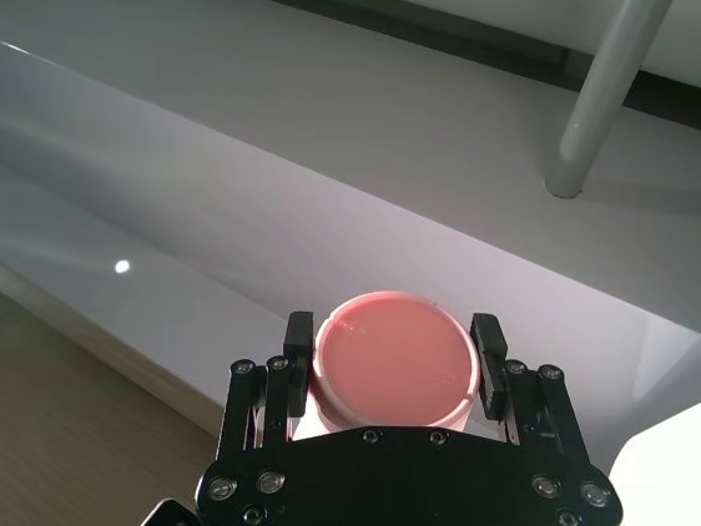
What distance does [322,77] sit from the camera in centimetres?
84.4

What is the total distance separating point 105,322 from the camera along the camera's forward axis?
1.19 m

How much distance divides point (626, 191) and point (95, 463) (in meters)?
1.15

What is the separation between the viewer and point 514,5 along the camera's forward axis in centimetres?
76.4

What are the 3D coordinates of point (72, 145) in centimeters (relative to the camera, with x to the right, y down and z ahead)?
(-62.4, -26.5, 111.1)

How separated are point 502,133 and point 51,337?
1197mm

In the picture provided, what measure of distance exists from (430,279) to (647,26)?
40.0cm

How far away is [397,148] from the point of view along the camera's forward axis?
723mm

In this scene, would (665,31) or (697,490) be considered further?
(665,31)

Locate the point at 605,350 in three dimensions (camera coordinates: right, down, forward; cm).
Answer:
(33.3, 11.5, 63.2)

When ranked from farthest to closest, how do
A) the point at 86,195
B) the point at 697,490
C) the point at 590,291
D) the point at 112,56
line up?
the point at 86,195, the point at 112,56, the point at 590,291, the point at 697,490

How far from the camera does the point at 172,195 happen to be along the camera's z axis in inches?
39.87

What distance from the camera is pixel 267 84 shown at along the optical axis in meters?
0.84

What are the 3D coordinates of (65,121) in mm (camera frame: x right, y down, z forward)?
(-601, -299, 1042)

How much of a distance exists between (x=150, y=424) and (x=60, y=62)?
0.77 m

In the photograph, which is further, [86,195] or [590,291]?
[86,195]

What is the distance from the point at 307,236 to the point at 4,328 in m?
0.97

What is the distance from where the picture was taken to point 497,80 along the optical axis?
83.5 centimetres

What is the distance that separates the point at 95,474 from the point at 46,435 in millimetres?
162

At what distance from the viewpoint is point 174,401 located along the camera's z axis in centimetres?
113.8

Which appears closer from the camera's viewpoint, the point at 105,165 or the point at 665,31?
the point at 665,31

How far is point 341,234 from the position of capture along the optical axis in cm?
77.5

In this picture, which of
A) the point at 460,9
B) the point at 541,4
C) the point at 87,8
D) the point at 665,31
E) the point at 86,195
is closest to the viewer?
the point at 665,31
